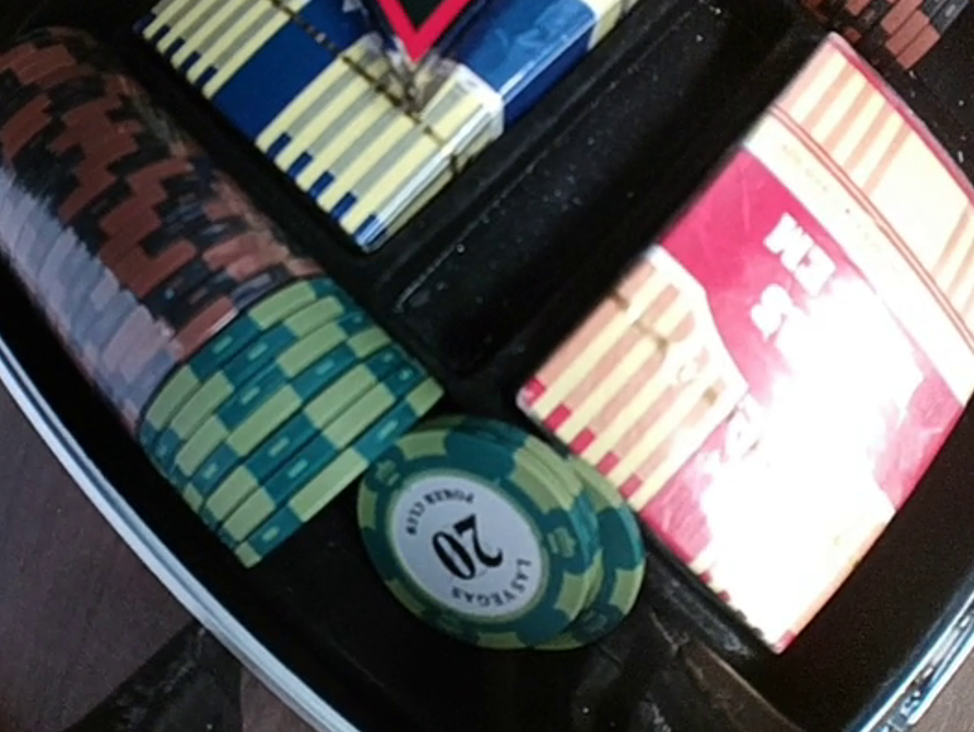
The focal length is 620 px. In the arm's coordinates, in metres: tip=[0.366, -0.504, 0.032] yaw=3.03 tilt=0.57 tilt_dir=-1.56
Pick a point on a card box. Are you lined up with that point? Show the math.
Card box: pixel (800, 362)
Spot straight below the gripper: (434, 645)
Offset right in the image ≈ 0.058 m
Offset up in the image ≈ 0.046 m
Image right, in the arm's axes = (cos(yaw), sin(yaw)) = (cos(3.03), sin(3.03)) = (-0.994, 0.111)
Image up, in the arm's axes = (-sin(yaw), cos(yaw)) = (-0.111, -0.994)
Move = offset right × image right + offset up × image up = 0.058 × (-0.994, 0.111) + 0.046 × (-0.111, -0.994) = (-0.063, -0.039) m
Target = tip + move = (0.366, -0.504) + (-0.063, -0.039) = (0.303, -0.543) m
Distance to move = √((-0.063)² + (-0.039)²) = 0.074 m
Lined up (within 0.02 m)? 0.074 ≥ 0.02, so no
